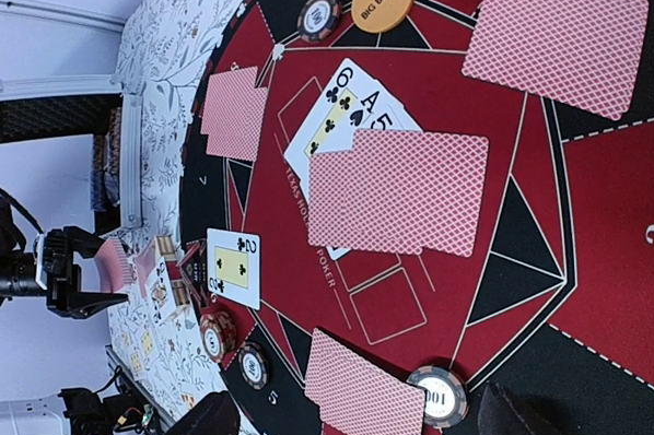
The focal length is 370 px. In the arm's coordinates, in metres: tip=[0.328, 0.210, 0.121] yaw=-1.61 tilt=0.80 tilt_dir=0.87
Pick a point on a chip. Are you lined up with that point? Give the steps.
Chip: at (445, 397)
Spot straight below the gripper: (491, 321)
Error right in the image: about -0.023 m
Error up in the image: about -0.047 m
Image right, in the arm's axes = (cos(yaw), sin(yaw)) = (cos(-1.61), sin(-1.61)) = (-0.039, -0.999)
Image up, in the arm's axes = (-sin(yaw), cos(yaw)) = (0.999, -0.039)
Move = error right * image right + error up * image up = -0.023 * (-0.039, -0.999) + (-0.047) * (0.999, -0.039) = (-0.046, 0.025) m
Goal = tip + move = (0.328, 0.210) + (-0.046, 0.025) = (0.282, 0.235) m
Distance to move = sqrt((-0.046)^2 + 0.025^2) = 0.052 m
Lined up (within 0.02 m)? 0.052 >= 0.02, so no
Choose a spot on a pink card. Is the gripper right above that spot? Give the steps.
Pink card: at (562, 42)
Spot straight below the gripper: (491, 321)
Error right in the image: about 0.048 m
Error up in the image: about 0.139 m
Image right, in the arm's axes = (cos(yaw), sin(yaw)) = (cos(-1.61), sin(-1.61)) = (-0.039, -0.999)
Image up, in the arm's axes = (-sin(yaw), cos(yaw)) = (0.999, -0.039)
Move = error right * image right + error up * image up = 0.048 * (-0.039, -0.999) + 0.139 * (0.999, -0.039) = (0.137, -0.053) m
Goal = tip + move = (0.328, 0.210) + (0.137, -0.053) = (0.465, 0.157) m
Distance to move = sqrt(0.137^2 + (-0.053)^2) = 0.147 m
Lined up (within 0.02 m)? 0.147 >= 0.02, so no
